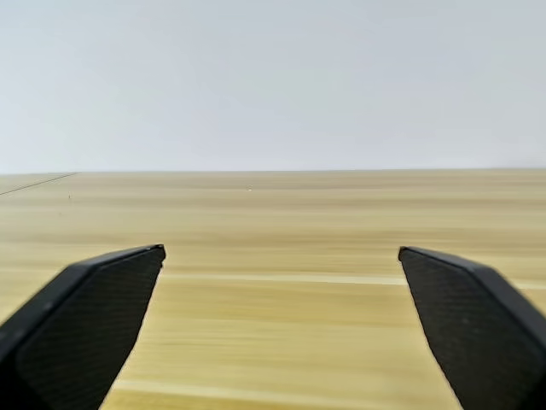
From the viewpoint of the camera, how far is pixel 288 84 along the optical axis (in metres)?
0.47

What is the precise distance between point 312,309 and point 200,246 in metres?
0.17

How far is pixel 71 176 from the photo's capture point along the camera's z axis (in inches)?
24.16

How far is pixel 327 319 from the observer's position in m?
0.20

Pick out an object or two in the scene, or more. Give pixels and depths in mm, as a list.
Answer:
- white wall [273, 77]: 472 mm

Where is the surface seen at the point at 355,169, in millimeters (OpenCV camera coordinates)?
(163, -108, 541)

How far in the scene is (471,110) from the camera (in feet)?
1.53

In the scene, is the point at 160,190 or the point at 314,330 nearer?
the point at 314,330

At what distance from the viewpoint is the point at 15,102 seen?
550mm

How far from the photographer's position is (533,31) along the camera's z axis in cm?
40.8

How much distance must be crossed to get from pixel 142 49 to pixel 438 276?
23.84 inches

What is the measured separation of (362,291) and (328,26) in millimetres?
444

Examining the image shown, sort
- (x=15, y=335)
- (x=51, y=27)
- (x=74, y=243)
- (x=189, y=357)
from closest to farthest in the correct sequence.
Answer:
(x=15, y=335) → (x=189, y=357) → (x=74, y=243) → (x=51, y=27)

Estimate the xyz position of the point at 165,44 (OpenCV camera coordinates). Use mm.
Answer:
(-207, -323, 474)

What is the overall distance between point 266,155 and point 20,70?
54.0cm

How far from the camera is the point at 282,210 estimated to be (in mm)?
401

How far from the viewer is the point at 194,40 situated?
0.47 meters

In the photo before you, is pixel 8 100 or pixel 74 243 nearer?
pixel 74 243
